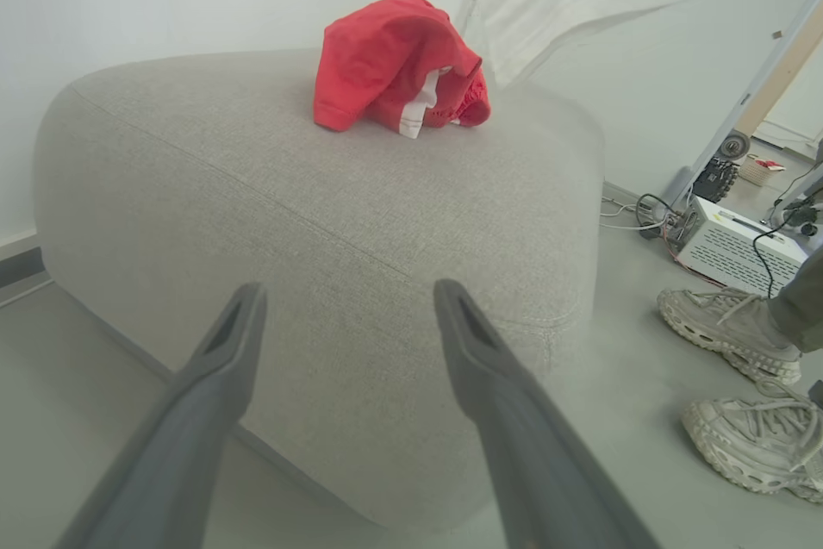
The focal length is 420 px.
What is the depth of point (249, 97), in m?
0.397
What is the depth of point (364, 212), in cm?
30.9
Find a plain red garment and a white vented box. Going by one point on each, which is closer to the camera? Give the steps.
Plain red garment: at (401, 63), depth: about 35.7 cm
White vented box: at (735, 248), depth: about 111.0 cm
Depths: 35.7 < 111.0
Closer to the camera: plain red garment
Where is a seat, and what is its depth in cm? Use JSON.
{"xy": [518, 181], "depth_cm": 39.6}
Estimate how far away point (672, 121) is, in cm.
128.9
